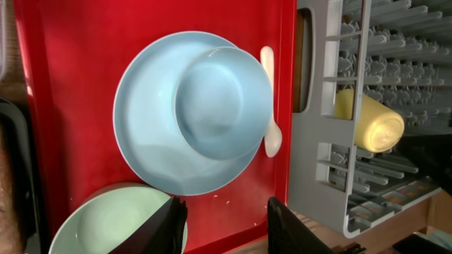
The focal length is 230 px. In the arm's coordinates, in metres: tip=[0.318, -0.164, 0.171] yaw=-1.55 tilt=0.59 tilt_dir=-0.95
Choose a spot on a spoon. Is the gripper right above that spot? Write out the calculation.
Spoon: at (273, 135)
Where the gripper would land: (145, 138)
Gap right in the image ≈ 0.177 m
Gap up in the image ≈ -0.009 m
Image right, in the arm's axes = (cos(yaw), sin(yaw)) = (cos(-1.55), sin(-1.55)) = (0.021, -1.000)
Image up, in the arm's axes = (-sin(yaw), cos(yaw)) = (1.000, 0.021)
Move = gap right · image right + gap up · image up = 0.177 · (0.021, -1.000) + (-0.009) · (1.000, 0.021) = (-0.005, -0.177) m
Target = tip + move = (0.318, -0.164) + (-0.005, -0.177) = (0.313, -0.341) m
Distance to move = √((-0.005)² + (-0.177)²) = 0.177 m
Lined up (within 0.02 m)? 0.177 ≥ 0.02, so no
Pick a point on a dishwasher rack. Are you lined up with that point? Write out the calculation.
Dishwasher rack: at (378, 41)
Where the gripper would land: (145, 138)
Gap right in the image ≈ 0.281 m
Gap up in the image ≈ 0.121 m
Image right, in the arm's axes = (cos(yaw), sin(yaw)) = (cos(-1.55), sin(-1.55)) = (0.021, -1.000)
Image up, in the arm's axes = (-sin(yaw), cos(yaw)) = (1.000, 0.021)
Move = gap right · image right + gap up · image up = 0.281 · (0.021, -1.000) + 0.121 · (1.000, 0.021) = (0.127, -0.278) m
Target = tip + move = (0.318, -0.164) + (0.127, -0.278) = (0.445, -0.442) m
Distance to move = √(0.127² + (-0.278)²) = 0.306 m
Lined up (within 0.02 m)? 0.306 ≥ 0.02, so no
